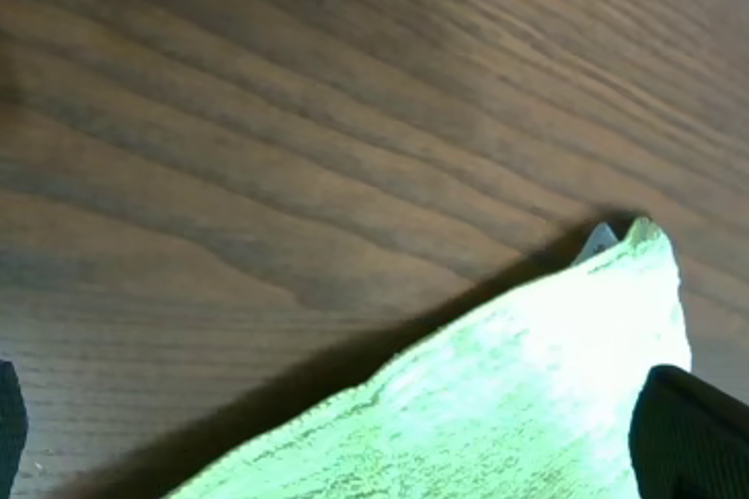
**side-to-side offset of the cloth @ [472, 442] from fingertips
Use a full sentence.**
The lateral move that lines the hand up with the cloth @ [472, 442] is 50 millimeters right.

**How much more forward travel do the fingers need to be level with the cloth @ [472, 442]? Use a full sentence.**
Ignoring sideways offset, the cloth @ [472, 442] is ahead of the fingertips along the gripper's axis by 84 millimeters.

